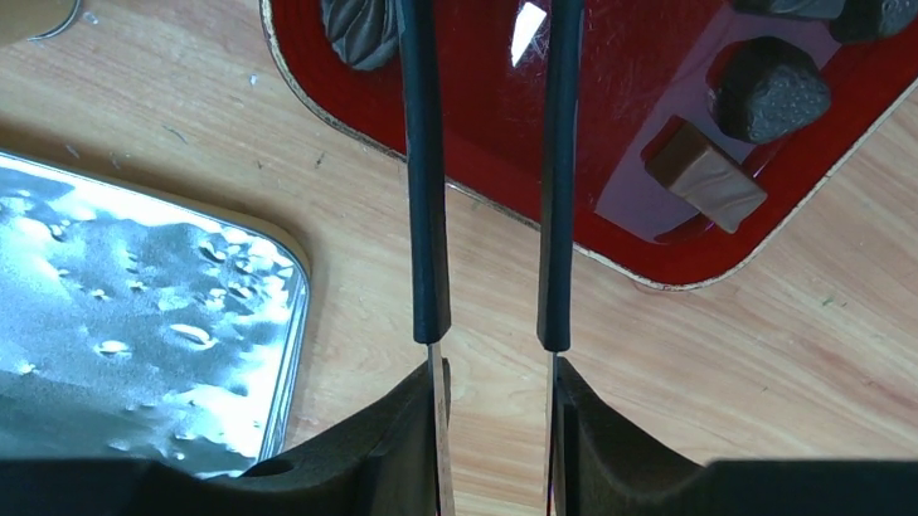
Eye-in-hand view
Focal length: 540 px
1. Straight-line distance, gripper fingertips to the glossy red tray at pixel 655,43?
Around 11 cm to the glossy red tray at pixel 655,43.
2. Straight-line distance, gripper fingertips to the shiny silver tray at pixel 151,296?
Around 13 cm to the shiny silver tray at pixel 151,296.
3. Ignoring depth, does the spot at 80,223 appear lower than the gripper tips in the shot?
No.
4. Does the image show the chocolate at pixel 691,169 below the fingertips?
No.
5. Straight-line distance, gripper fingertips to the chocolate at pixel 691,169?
Around 9 cm to the chocolate at pixel 691,169.
